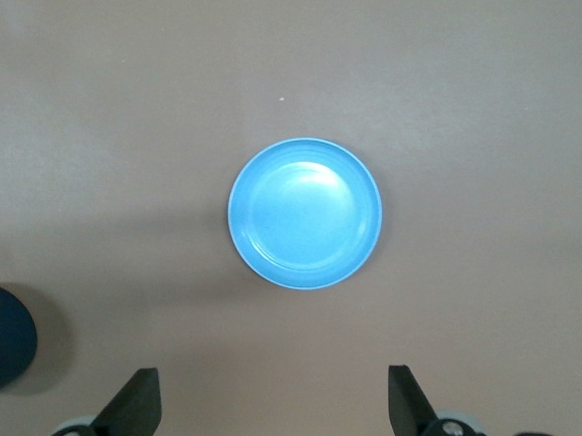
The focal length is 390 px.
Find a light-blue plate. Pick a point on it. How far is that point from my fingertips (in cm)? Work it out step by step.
Where the fingertips would meet: pixel (274, 373), depth ≈ 16.4 cm
Light-blue plate: pixel (305, 209), depth ≈ 51.8 cm
Ahead = object depth - fingertip depth = 51.8 - 16.4 = 35.4 cm
Right of the fingertips ≈ 1.8 cm
Down from the fingertips ≈ -8.9 cm
Straight-line distance = √(ahead² + right² + down²) = √(35.4² + 1.8² + (-8.9)²) = 36.5 cm
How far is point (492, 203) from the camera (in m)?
0.52
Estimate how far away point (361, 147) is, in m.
0.51
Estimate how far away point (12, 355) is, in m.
0.51
